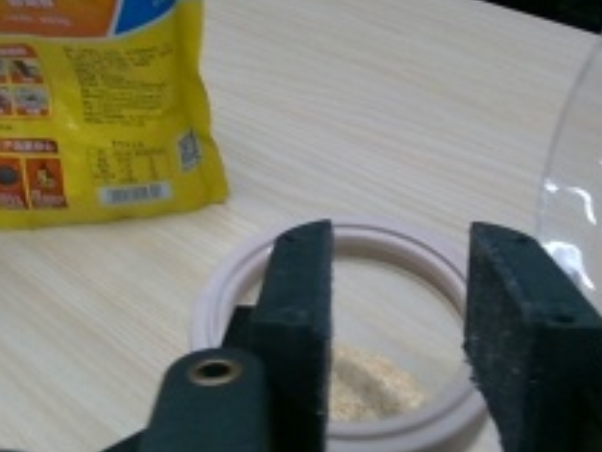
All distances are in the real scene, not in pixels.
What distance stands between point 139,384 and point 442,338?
5.00 inches

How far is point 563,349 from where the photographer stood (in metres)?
0.071

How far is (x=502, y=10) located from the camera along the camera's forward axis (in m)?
0.555

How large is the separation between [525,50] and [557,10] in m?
1.451

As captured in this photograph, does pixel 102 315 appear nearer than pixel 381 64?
Yes

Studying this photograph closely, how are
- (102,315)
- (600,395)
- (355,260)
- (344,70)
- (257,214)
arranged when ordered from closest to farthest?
(600,395) → (355,260) → (102,315) → (257,214) → (344,70)

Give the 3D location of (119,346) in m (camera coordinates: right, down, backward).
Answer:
(-0.075, 0.050, -0.266)

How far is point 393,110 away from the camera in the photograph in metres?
0.416

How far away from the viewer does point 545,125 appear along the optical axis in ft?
1.333

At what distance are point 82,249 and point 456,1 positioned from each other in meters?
0.419

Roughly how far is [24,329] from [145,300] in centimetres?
5.0

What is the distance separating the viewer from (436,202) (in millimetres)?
341

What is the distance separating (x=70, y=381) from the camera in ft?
0.831

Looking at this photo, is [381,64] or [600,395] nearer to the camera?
[600,395]

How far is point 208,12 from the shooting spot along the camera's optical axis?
535mm

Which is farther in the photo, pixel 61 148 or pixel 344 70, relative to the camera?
pixel 344 70

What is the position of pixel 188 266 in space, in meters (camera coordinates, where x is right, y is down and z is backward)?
(-0.053, 0.019, -0.303)

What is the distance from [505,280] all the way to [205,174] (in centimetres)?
25.3

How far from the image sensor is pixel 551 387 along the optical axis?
0.072 metres

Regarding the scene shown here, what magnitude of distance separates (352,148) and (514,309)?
0.310 m

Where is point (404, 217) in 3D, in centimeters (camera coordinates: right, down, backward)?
(5.6, -0.5, -33.1)

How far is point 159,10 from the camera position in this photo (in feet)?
0.858

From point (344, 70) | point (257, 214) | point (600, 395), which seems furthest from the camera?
point (344, 70)
